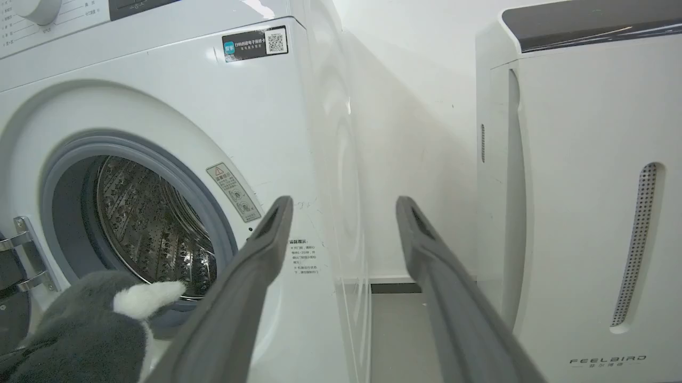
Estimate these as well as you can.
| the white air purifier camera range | 37cm. |
